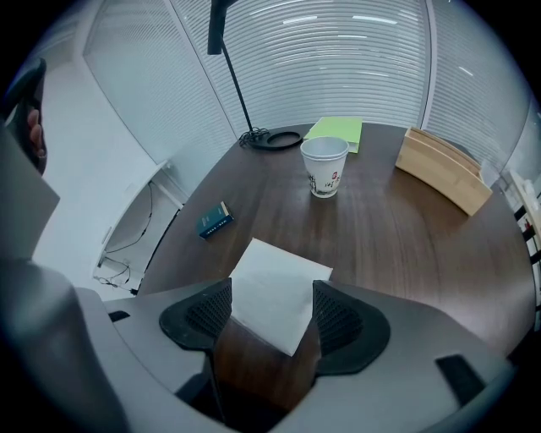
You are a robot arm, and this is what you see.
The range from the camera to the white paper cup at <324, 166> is 0.167 m.
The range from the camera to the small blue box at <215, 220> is 0.248 m.
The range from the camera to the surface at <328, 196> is 0.222 m.
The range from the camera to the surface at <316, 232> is 0.193 m.
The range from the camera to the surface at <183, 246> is 0.257 m.
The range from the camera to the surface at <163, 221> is 1.164 m.
